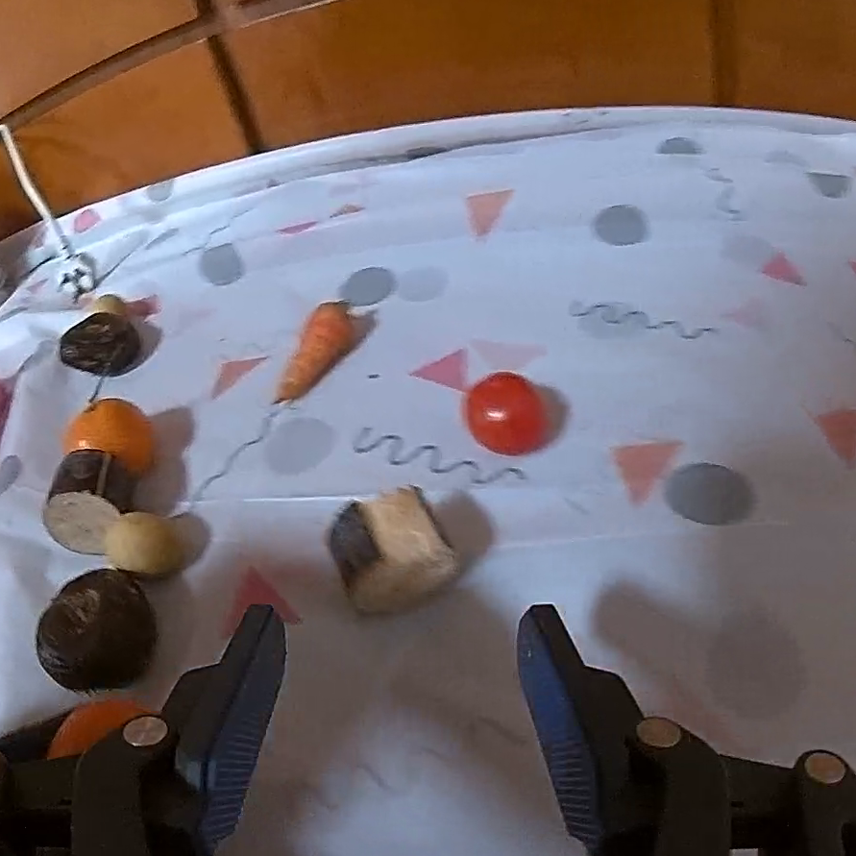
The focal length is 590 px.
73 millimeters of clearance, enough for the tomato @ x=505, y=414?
yep
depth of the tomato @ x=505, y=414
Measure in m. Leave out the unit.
0.202
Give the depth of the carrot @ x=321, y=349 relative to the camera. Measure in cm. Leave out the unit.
26.5
